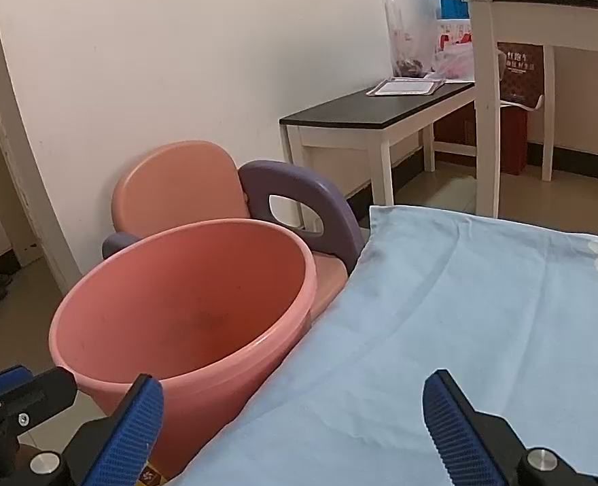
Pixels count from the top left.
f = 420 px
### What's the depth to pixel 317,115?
Around 108.9 cm.

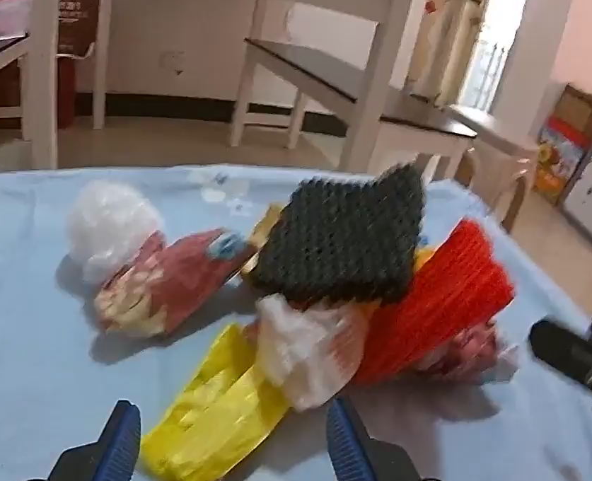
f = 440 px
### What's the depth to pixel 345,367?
Around 18.4 cm.

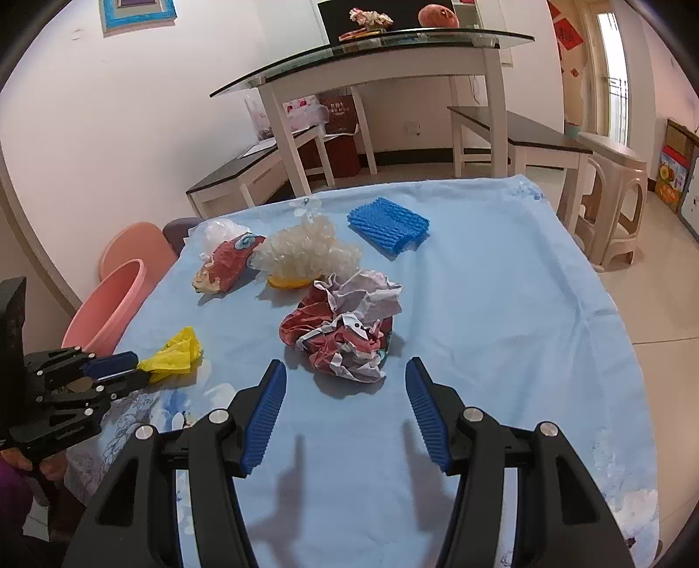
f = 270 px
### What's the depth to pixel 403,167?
Around 167.7 cm.

